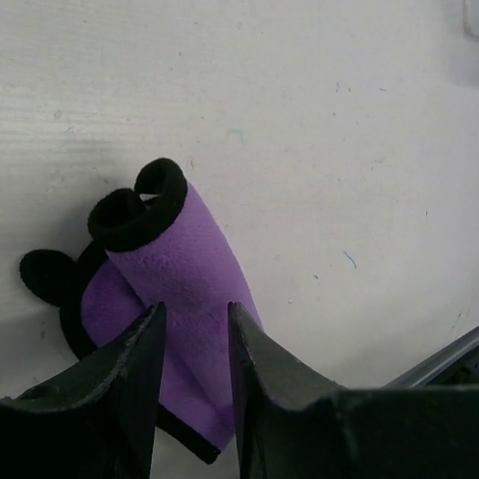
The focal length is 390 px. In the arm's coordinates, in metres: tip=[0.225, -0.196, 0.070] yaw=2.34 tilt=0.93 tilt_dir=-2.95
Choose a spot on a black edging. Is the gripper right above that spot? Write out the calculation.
Black edging: pixel (123, 215)
Where the gripper would land: (174, 298)
Offset right in the image ≈ -0.018 m
Offset up in the image ≈ 0.034 m
Image right, in the arm's axes = (cos(yaw), sin(yaw)) = (cos(2.34), sin(2.34)) = (-0.696, 0.718)
Image up, in the arm's axes = (-sin(yaw), cos(yaw)) = (-0.718, -0.696)
Move = offset right × image right + offset up × image up = -0.018 × (-0.696, 0.718) + 0.034 × (-0.718, -0.696) = (-0.012, -0.037) m
New position = tip + move = (0.225, -0.196) + (-0.012, -0.037) = (0.213, -0.233) m
Distance to move = √((-0.012)² + (-0.037)²) = 0.039 m
Lined up (within 0.02 m)? 0.039 ≥ 0.02, so no
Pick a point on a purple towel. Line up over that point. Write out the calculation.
Purple towel: pixel (169, 248)
Where the gripper would land: (174, 298)
Offset right in the image ≈ -0.006 m
Offset up in the image ≈ 0.021 m
Image right, in the arm's axes = (cos(yaw), sin(yaw)) = (cos(2.34), sin(2.34)) = (-0.696, 0.718)
Image up, in the arm's axes = (-sin(yaw), cos(yaw)) = (-0.718, -0.696)
Move = offset right × image right + offset up × image up = -0.006 × (-0.696, 0.718) + 0.021 × (-0.718, -0.696) = (-0.011, -0.019) m
New position = tip + move = (0.225, -0.196) + (-0.011, -0.019) = (0.214, -0.215) m
Distance to move = √((-0.011)² + (-0.019)²) = 0.022 m
Lined up to begin with (within 0.02 m)? 0.022 ≥ 0.02, so no
